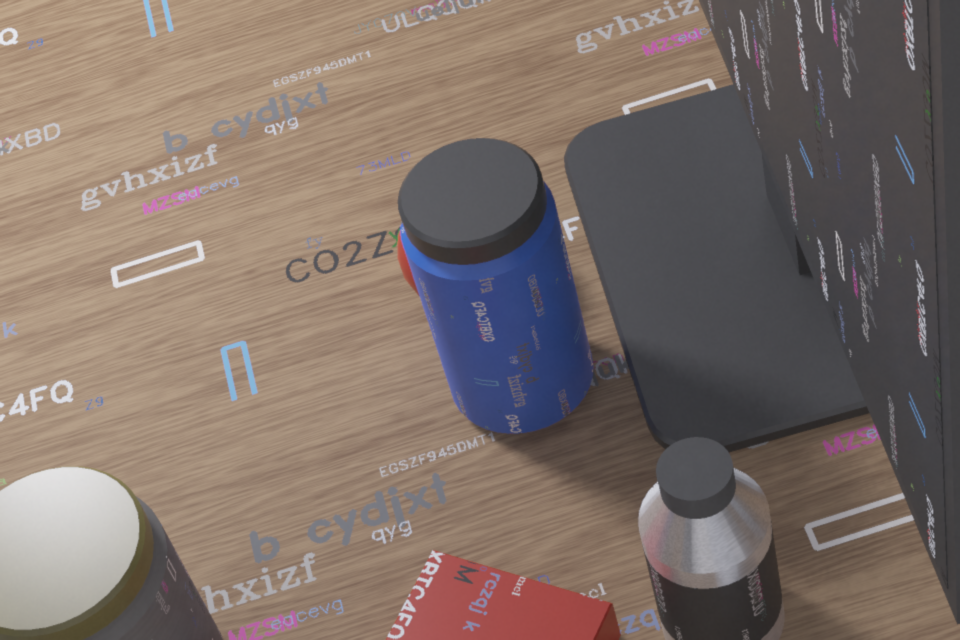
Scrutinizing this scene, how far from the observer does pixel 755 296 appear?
1.005 meters

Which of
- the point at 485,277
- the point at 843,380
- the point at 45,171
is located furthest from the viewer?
the point at 45,171

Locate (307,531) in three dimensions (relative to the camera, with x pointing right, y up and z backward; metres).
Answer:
(-0.080, -0.098, -0.980)

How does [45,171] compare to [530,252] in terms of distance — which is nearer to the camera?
[530,252]

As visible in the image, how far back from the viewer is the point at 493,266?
90.0 centimetres

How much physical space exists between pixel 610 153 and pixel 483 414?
0.176 m

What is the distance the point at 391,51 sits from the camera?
1176 millimetres

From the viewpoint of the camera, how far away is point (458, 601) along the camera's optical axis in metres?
0.908

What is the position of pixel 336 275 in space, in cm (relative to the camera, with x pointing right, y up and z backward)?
(-7.3, 2.3, -107.8)

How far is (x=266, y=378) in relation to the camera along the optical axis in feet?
3.423

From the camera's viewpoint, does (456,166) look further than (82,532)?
Yes

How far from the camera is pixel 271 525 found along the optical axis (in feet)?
3.236

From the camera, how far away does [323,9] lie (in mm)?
1209

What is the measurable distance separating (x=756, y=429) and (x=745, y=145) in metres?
0.177

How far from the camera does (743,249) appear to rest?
1.025 meters

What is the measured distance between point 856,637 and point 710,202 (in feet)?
0.824
